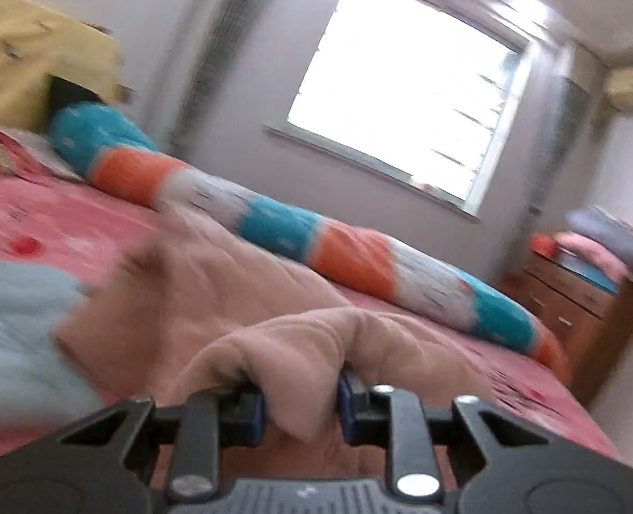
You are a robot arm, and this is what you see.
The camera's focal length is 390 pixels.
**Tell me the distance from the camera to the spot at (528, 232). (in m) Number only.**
2.22

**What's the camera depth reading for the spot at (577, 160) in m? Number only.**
2.06

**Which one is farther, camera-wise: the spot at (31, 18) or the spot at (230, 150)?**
spot at (230, 150)

